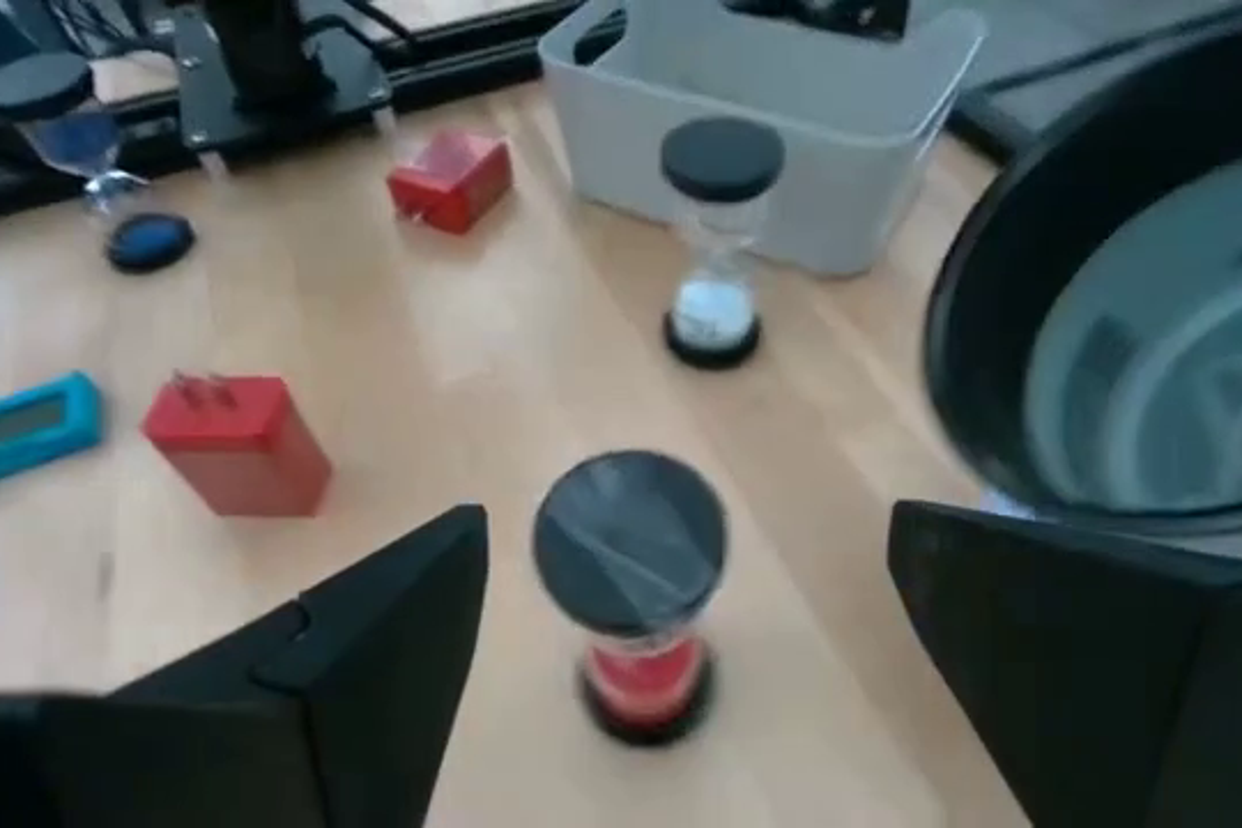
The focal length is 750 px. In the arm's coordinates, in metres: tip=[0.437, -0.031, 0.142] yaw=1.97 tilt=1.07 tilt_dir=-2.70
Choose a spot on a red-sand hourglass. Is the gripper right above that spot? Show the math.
Red-sand hourglass: pixel (631, 592)
Spot straight below the gripper: (704, 809)
Offset right in the picture: about -0.015 m
Offset up in the picture: about 0.021 m
Picture right, in the arm's axes = (cos(yaw), sin(yaw)) = (cos(1.97), sin(1.97)) = (-0.389, 0.921)
Picture up, in the arm's axes = (-sin(yaw), cos(yaw)) = (-0.921, -0.389)
Move = offset right * picture right + offset up * picture up = -0.015 * (-0.389, 0.921) + 0.021 * (-0.921, -0.389) = (-0.014, -0.022) m
New position = tip + move = (0.437, -0.031) + (-0.014, -0.022) = (0.423, -0.053) m
Distance to move = sqrt((-0.014)^2 + (-0.022)^2) = 0.026 m
Lined up (within 0.02 m)? 0.026 >= 0.02, so no
